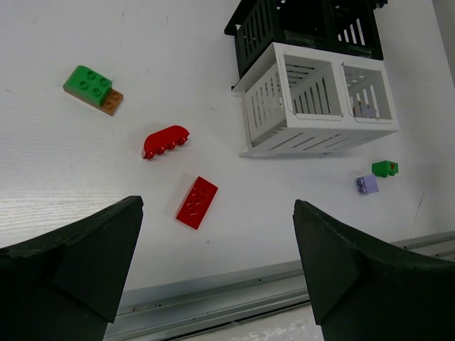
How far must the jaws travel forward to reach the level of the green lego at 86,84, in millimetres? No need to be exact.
207
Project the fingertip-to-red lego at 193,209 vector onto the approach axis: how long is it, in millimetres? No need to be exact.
108
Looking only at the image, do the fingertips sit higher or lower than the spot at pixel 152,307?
higher
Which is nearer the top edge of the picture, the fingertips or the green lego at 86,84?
the green lego at 86,84
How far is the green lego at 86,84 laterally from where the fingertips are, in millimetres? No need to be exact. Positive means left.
+164
